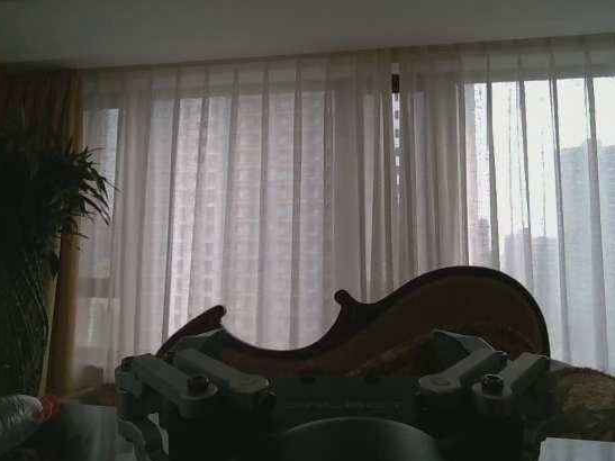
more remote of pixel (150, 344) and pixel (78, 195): pixel (150, 344)
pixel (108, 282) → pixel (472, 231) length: 2.17 meters
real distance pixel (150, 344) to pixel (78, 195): 0.95 meters
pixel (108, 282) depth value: 2.70 meters
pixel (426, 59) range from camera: 2.56 meters
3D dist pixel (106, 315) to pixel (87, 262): 0.36 meters
